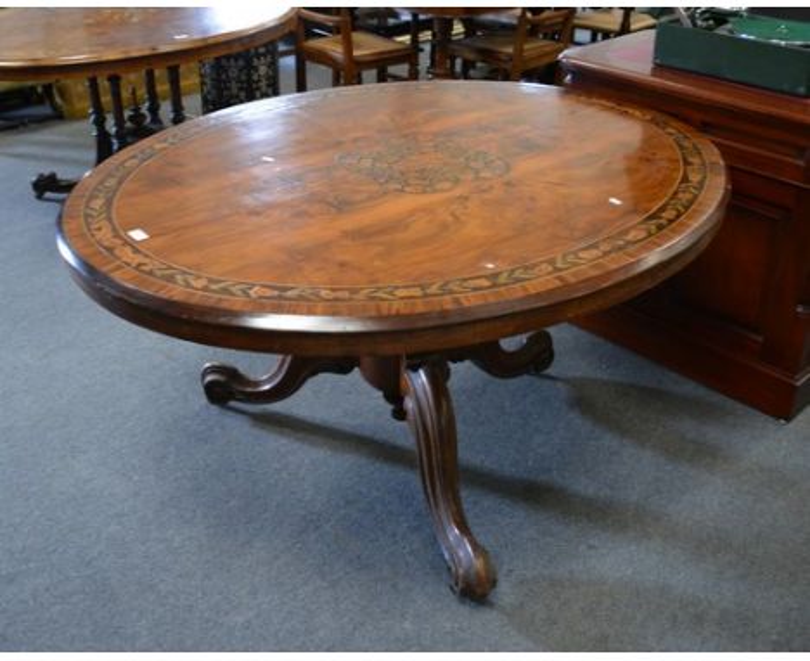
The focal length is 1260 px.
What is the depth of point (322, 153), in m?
2.840
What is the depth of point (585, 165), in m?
2.725
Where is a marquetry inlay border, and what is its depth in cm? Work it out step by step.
Position in the image: (378, 293)
Opposite edges: (92, 241), (700, 194)
Size in pixels = √((700 - 92)² + (241 - 194)²) = 610 px
Real size ≈ 118.0 cm
Depth = focal length · real size / size in pixels = 1260 · 118.0 / 610 = 243.7 cm
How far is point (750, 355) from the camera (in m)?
3.308
